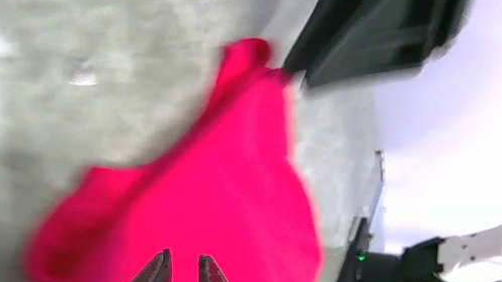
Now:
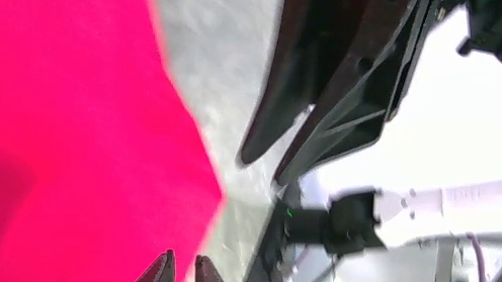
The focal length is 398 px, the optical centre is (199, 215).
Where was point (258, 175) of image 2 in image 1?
[339, 225]
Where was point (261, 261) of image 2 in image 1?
out of view
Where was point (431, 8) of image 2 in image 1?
moved
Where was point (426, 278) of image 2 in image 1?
out of view
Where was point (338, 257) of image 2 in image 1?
out of view
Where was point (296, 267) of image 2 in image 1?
out of view
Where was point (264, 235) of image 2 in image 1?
[339, 281]
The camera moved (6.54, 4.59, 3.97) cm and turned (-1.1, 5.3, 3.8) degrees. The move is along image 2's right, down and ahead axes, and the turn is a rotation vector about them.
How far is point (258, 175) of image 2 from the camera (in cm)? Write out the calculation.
In image 1: (339, 225)
Lens distortion: small
Corrected for the turn = (339, 225) rotated by (1.1, -5.3, -3.8) degrees = (299, 209)
Shift in x = 299 - 258 = 41 px
Pixels from centre = 299 - 199 = 100 px
Depth = (focal length · move right - pixels from centre · move ahead) / shift = (398 · 6.54 - 100 · 3.97) / 41 = (2602.92 - 397) / 41 = 2205.92 / 41 = 53.8 cm
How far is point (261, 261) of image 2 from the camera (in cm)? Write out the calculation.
In image 1: out of view, so can't triangulate
Depth by eye ≈ 54.8 cm
